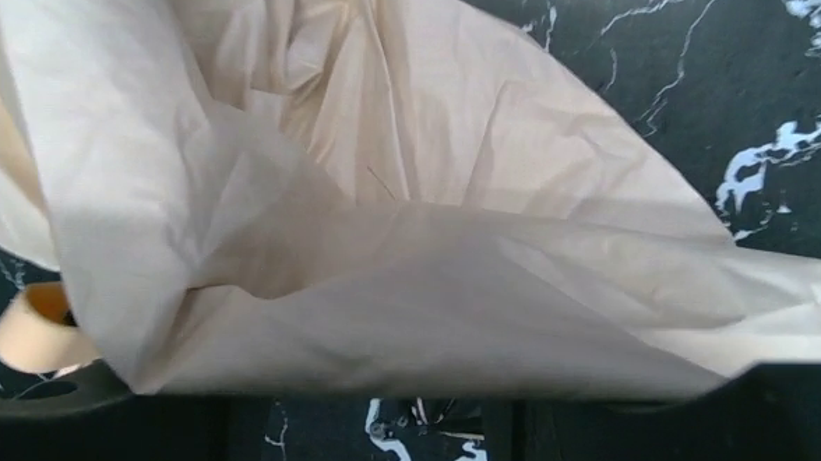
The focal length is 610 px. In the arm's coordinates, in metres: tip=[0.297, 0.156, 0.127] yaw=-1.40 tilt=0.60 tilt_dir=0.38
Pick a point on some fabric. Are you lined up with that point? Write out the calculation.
Fabric: pixel (342, 206)
Going straight down, the gripper lands at: (416, 189)
Error right in the image ≈ -0.026 m
Error up in the image ≈ -0.004 m
Image right, in the arm's axes = (cos(yaw), sin(yaw)) = (cos(-1.40), sin(-1.40)) = (0.170, -0.985)
Image up, in the arm's axes = (-sin(yaw), cos(yaw)) = (0.985, 0.170)
Move = error right × image right + error up × image up = -0.026 × (0.170, -0.985) + (-0.004) × (0.985, 0.170) = (-0.008, 0.025) m
New position = tip + move = (0.297, 0.156) + (-0.008, 0.025) = (0.289, 0.181) m
Distance to move = √((-0.008)² + 0.025²) = 0.026 m
Lined up (within 0.02 m)? 0.026 ≥ 0.02, so no
